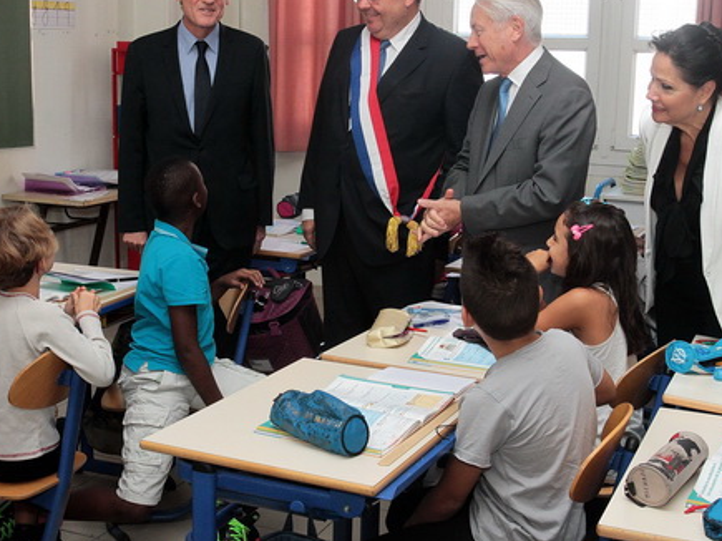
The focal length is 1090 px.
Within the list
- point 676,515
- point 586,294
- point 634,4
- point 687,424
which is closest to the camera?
point 676,515

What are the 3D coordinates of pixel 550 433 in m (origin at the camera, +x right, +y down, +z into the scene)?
(0.37, 0.32, 2.13)

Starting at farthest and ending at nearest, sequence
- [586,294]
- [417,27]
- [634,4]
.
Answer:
[634,4] → [417,27] → [586,294]

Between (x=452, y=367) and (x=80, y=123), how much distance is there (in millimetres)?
3578

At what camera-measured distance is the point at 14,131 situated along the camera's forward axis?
17.0 feet

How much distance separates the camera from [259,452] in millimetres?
2092

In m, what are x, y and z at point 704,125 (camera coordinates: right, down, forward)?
(0.91, -0.39, 2.90)

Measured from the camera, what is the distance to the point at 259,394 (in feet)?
8.10

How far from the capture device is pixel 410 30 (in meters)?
3.62

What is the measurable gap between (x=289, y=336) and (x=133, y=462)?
3.81 feet

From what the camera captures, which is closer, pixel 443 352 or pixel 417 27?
pixel 443 352

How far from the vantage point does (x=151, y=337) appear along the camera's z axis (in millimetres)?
3056

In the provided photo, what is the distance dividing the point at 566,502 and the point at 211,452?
71cm

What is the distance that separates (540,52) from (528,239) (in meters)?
0.55

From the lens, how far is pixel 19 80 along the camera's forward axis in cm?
516

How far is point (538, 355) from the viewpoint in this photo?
2.16m

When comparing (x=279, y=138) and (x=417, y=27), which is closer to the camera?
(x=417, y=27)

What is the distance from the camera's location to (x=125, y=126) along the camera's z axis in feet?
12.9

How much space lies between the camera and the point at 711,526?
5.75ft

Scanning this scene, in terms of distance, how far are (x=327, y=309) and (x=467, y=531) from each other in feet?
5.62

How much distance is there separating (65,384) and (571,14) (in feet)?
13.9

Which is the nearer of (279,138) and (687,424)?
(687,424)

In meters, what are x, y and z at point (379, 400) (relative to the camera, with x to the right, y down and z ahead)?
(0.04, 0.29, 2.39)
